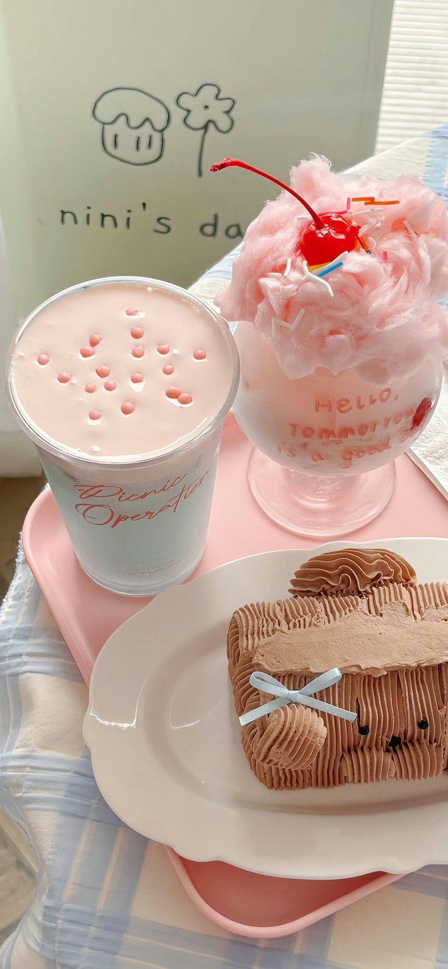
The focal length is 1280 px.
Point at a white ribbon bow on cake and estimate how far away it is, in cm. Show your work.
Location: (295, 696)
Opposite edges: (238, 717), (355, 713)
Size in the image = √((355 - 238)² + (717 - 713)²) = 117 px
Physical size ≈ 4.7 cm
Depth = focal length · physical size / size in the image = 1280 · 4.7 / 117 = 51.4 cm
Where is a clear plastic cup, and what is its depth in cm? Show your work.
Location: (135, 494)
Opposite edges: (126, 279), (140, 593)
Size in the image = √((140 - 126)² + (593 - 279)²) = 314 px
Physical size ≈ 13.5 cm
Depth = focal length · physical size / size in the image = 1280 · 13.5 / 314 = 55.0 cm
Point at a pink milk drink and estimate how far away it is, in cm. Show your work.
Location: (127, 422)
Opposite edges: (112, 280), (147, 594)
Size in the image = √((147 - 112)² + (594 - 280)²) = 316 px
Physical size ≈ 13.2 cm
Depth = focal length · physical size / size in the image = 1280 · 13.2 / 316 = 53.5 cm
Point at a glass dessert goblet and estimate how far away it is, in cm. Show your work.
Location: (327, 437)
Opposite edges: (240, 423), (408, 447)
Size in the image = √((408 - 240)² + (447 - 423)²) = 170 px
Physical size ≈ 7.5 cm
Depth = focal length · physical size / size in the image = 1280 · 7.5 / 170 = 56.5 cm
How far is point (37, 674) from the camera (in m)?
0.587
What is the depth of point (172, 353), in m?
0.538
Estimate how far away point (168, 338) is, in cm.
54.3
